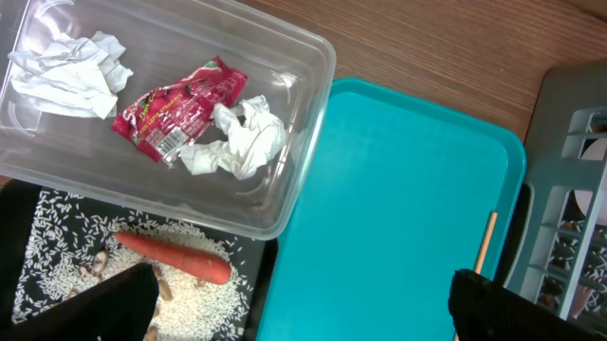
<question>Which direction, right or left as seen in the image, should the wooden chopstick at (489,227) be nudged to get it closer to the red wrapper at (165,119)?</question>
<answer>Left.</answer>
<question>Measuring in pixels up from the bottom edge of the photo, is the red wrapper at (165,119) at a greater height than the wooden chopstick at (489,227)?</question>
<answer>Yes.</answer>
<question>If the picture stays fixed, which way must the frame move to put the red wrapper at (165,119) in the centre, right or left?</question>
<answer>Left.</answer>
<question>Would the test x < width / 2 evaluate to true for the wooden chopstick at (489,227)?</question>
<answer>No.</answer>
